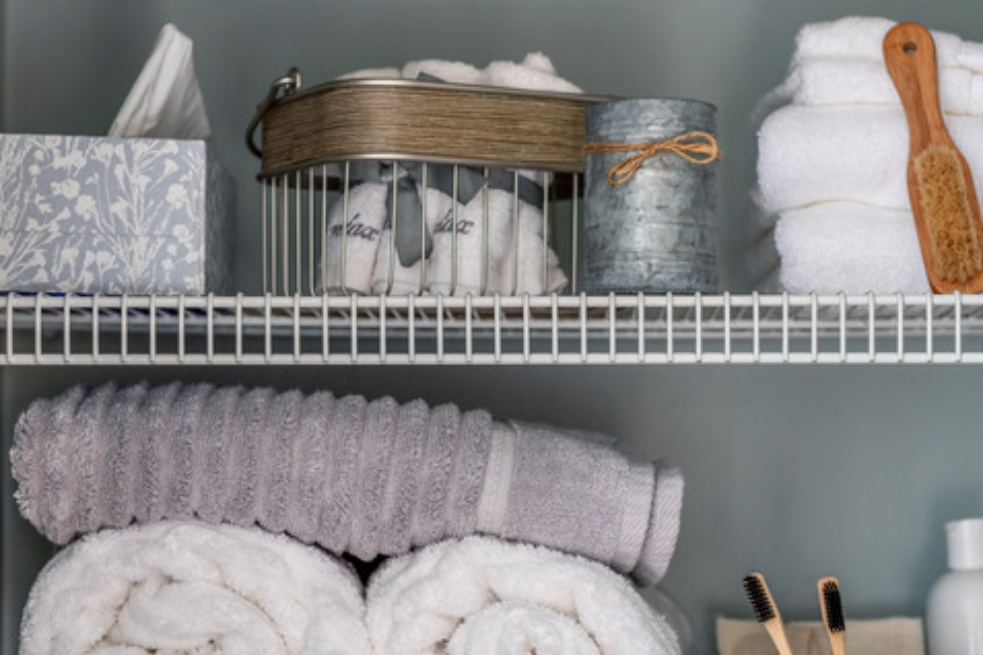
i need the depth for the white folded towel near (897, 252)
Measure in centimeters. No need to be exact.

136cm

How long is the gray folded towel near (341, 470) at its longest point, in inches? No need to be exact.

14in

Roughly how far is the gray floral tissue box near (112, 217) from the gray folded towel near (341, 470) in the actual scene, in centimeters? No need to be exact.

18cm

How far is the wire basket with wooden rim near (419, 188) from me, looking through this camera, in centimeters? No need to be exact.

136cm

